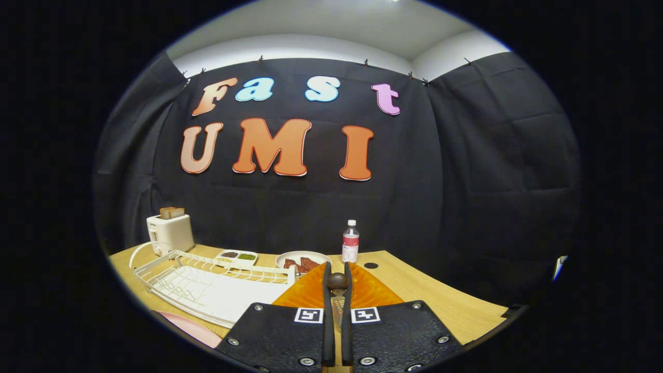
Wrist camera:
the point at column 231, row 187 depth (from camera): 64.7 cm
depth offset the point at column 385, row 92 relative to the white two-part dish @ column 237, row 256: 30.8 cm
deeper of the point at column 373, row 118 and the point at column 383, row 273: the point at column 373, row 118
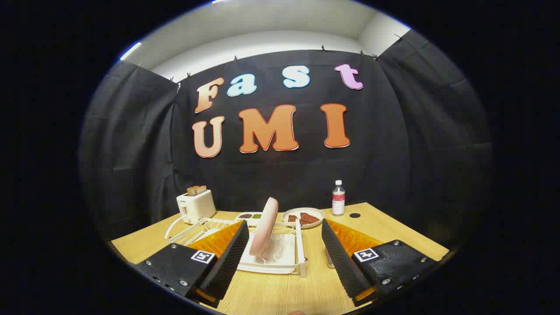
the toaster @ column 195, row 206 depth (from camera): 52.0 cm
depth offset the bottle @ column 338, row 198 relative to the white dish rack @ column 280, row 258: 26.0 cm
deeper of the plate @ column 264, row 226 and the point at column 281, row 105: the point at column 281, row 105
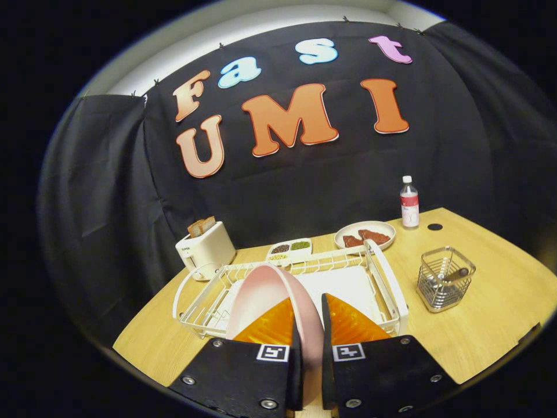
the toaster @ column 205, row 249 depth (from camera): 52.6 cm
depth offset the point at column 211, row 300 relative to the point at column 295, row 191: -30.1 cm
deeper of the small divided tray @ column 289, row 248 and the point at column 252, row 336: the small divided tray @ column 289, row 248
